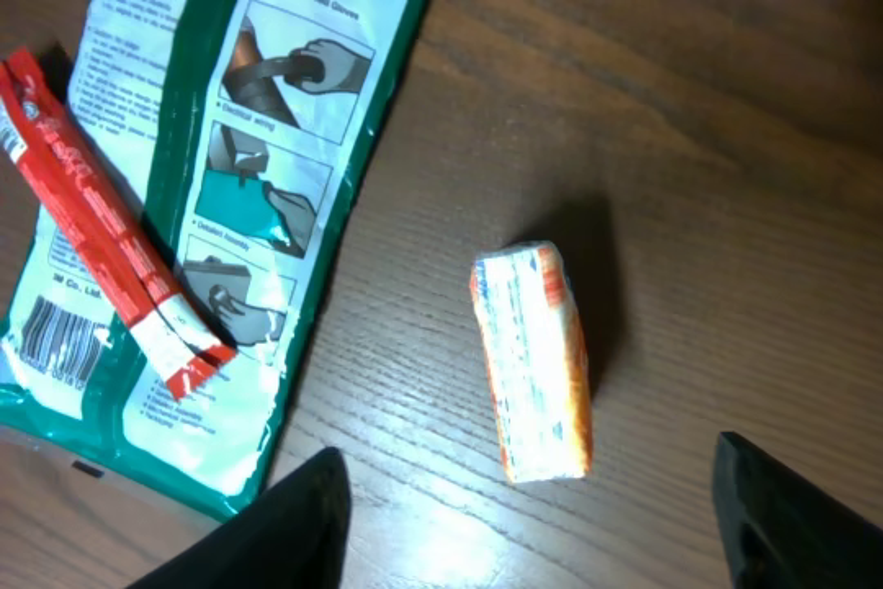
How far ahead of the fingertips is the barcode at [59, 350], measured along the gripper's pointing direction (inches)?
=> 4.9
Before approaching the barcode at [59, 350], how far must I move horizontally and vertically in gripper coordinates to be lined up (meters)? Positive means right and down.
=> [-0.201, 0.048]
